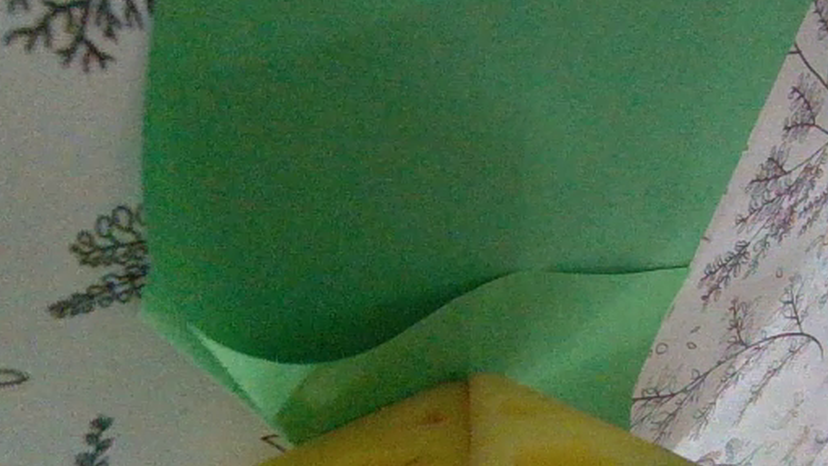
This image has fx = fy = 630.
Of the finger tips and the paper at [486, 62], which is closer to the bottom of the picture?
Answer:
the finger tips
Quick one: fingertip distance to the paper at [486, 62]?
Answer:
53 mm
